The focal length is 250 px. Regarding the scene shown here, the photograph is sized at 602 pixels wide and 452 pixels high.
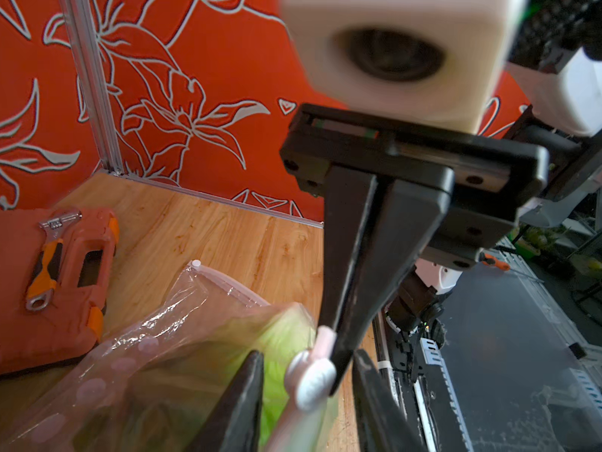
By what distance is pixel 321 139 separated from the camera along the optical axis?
11.1cm

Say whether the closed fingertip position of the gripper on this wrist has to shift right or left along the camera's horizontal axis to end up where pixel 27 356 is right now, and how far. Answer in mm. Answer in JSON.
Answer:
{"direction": "left", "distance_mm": 336}

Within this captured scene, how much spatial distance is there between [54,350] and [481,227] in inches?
18.62

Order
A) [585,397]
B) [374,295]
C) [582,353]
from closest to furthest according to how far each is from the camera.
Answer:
[374,295], [585,397], [582,353]

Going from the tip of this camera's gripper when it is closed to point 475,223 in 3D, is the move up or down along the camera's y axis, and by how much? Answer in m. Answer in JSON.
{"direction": "up", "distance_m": 0.049}

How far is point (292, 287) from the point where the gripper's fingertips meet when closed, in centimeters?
45.9

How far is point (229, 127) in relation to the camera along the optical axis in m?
0.633

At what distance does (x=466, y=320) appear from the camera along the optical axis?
1.981 ft

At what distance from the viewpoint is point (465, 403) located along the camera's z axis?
18.22 inches

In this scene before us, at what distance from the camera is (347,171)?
0.344 ft

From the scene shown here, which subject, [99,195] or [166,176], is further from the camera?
[166,176]

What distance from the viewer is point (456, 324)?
23.09 inches

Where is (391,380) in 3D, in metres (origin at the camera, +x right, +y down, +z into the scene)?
(0.165, 0.260, 0.462)

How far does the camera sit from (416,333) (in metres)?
0.538

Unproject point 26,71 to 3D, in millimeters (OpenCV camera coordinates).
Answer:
(-491, -260, 457)

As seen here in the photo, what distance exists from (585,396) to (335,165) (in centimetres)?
81.3

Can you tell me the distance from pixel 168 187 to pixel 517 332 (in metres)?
0.965

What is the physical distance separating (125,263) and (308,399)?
20.59 inches

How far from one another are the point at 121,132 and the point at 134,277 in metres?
0.403

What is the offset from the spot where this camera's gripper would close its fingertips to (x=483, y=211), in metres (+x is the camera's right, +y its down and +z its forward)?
(0.075, -0.053, 0.008)

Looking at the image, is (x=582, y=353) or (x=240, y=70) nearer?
(x=240, y=70)

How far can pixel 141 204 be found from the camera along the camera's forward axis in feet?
1.998

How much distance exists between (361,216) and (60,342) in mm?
431

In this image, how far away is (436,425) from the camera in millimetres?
426

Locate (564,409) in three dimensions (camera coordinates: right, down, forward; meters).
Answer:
(0.525, 0.341, 0.500)

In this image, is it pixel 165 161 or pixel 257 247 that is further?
pixel 165 161

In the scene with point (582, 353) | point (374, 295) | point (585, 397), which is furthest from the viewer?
point (582, 353)
